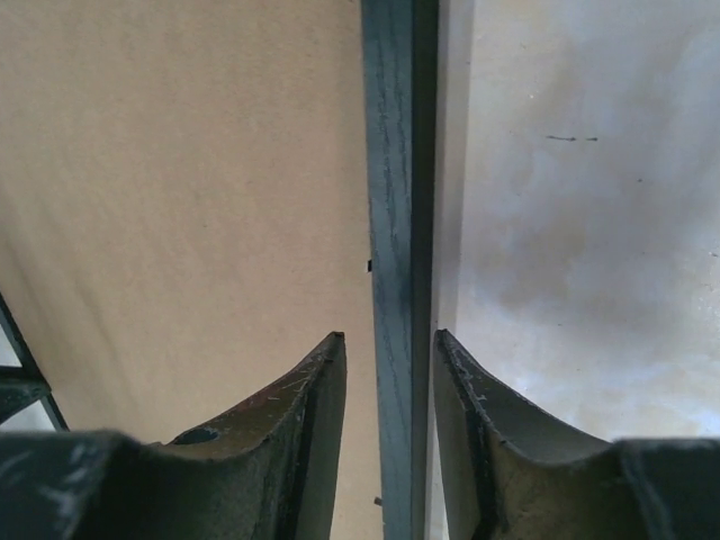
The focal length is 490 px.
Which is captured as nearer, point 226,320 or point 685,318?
point 685,318

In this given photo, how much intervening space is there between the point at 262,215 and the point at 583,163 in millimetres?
118

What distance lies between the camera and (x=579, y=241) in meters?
0.13

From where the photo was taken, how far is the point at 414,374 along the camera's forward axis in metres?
0.17

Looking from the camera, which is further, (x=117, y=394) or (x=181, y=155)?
(x=117, y=394)

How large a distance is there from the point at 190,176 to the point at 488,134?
0.412 ft

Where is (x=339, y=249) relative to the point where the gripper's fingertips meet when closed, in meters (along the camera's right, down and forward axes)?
(-0.016, -0.029, 0.031)

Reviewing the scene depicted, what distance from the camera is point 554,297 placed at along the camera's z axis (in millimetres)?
142

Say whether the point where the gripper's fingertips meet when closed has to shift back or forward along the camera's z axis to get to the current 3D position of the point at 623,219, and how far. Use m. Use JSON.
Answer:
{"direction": "back", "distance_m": 0.027}

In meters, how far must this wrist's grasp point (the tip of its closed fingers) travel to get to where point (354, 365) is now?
0.06

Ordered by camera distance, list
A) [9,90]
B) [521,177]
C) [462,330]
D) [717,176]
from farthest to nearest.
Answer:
[9,90]
[462,330]
[521,177]
[717,176]

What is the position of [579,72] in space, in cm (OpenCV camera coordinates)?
(5.3, -4.8, 11.3)

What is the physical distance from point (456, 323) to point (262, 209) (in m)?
0.09

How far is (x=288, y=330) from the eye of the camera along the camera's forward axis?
21.7cm

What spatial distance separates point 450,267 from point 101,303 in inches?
9.20

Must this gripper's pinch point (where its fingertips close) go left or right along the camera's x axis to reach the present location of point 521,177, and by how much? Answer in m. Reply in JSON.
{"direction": "right", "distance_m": 0.036}

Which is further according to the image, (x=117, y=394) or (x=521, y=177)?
(x=117, y=394)

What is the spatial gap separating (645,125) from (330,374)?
9.4 cm

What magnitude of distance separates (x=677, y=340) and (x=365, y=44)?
117 mm

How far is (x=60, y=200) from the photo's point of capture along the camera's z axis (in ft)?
0.88

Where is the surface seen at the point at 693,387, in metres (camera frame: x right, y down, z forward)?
(0.096, 0.034, 0.131)

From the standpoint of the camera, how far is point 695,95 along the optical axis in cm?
10.2

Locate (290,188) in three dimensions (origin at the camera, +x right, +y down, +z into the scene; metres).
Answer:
(-0.024, -0.029, 0.178)

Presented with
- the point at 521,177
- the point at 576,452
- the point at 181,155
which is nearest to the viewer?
the point at 576,452

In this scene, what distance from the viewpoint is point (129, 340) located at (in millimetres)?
307

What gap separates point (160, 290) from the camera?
260mm

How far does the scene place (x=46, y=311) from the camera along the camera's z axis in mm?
354
